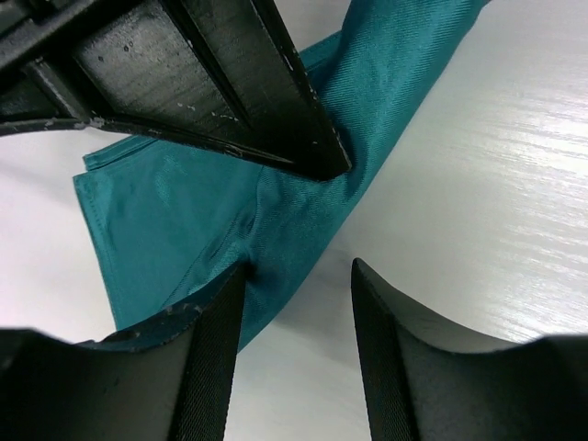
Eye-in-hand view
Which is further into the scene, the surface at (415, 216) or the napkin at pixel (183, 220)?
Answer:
the napkin at pixel (183, 220)
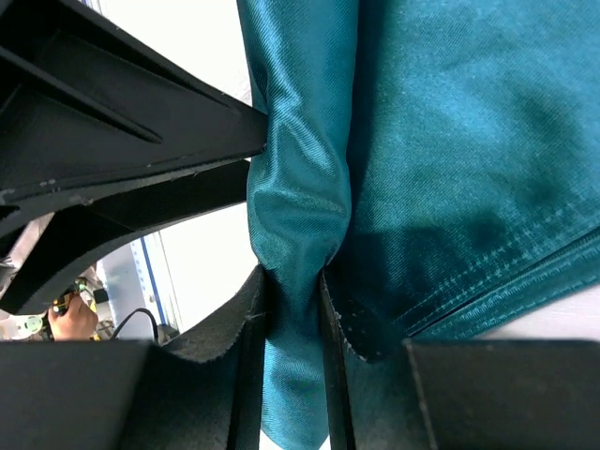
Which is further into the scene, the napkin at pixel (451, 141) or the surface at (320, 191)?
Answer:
the surface at (320, 191)
